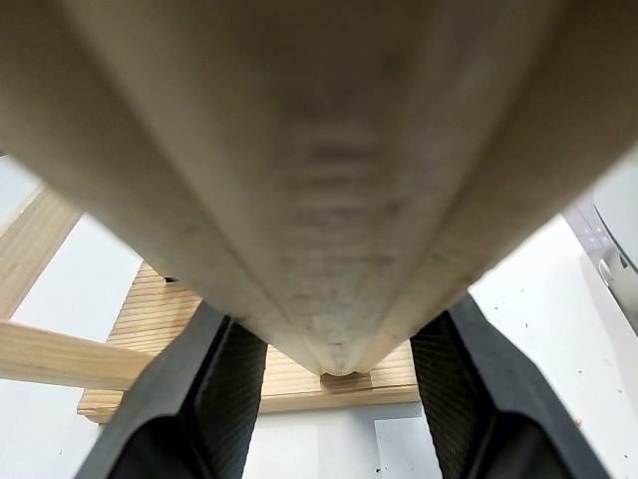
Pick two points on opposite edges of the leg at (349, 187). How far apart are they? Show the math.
Actual span ≈ 7.1 cm
Endpoints: (52, 187), (588, 187)
Span in the image = 588 - 52 = 536 px
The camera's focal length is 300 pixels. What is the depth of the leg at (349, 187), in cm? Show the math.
Distance from the camera = focal length · actual span / span in the image = 300 · 7.1 / 536 = 4.0 cm
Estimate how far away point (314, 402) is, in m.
0.18
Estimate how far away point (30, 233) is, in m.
0.12
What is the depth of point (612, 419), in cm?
17.4
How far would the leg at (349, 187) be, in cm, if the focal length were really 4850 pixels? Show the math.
Distance from the camera = focal length · actual span / span in the image = 4850 · 7.1 / 536 = 64.2 cm
